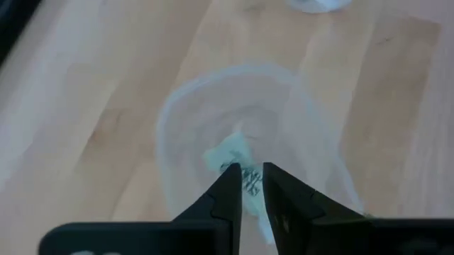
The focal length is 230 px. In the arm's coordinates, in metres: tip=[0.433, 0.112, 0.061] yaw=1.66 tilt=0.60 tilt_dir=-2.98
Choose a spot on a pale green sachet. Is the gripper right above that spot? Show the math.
Pale green sachet: pixel (230, 156)
Where the gripper would land: (247, 175)
Error right in the picture ≈ -0.012 m
Error up in the picture ≈ 0.015 m
Picture right, in the arm's axes = (cos(yaw), sin(yaw)) = (cos(1.66), sin(1.66)) = (-0.089, 0.996)
Picture up, in the arm's axes = (-sin(yaw), cos(yaw)) = (-0.996, -0.089)
Move = error right · picture right + error up · picture up = -0.012 · (-0.089, 0.996) + 0.015 · (-0.996, -0.089) = (-0.014, -0.013) m
Goal = tip + move = (0.433, 0.112) + (-0.014, -0.013) = (0.419, 0.099) m
Length of the move = √((-0.014)² + (-0.013)²) = 0.019 m
Lined up (within 0.02 m)? 0.019 < 0.02, so yes
